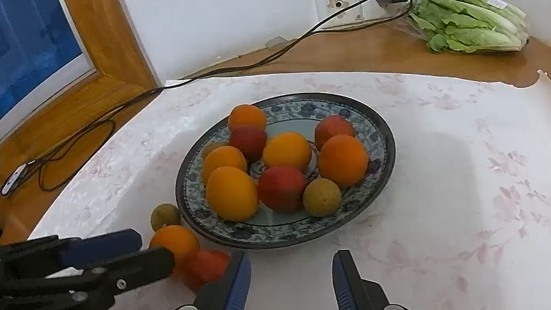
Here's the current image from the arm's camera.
spatial distance the red fruit at (281, 186) to the small yellow-green fruit at (321, 197) (centimeters)	2.6
the small yellow-green fruit at (321, 197)_width (centimeters)	2.4
width across the red fruit at (281, 186) (centimeters)	2.9
camera depth of the red fruit at (281, 186) (centimeters)	17.8
front-most of the small yellow-green fruit at (321, 197), the blue-patterned ceramic plate	small yellow-green fruit
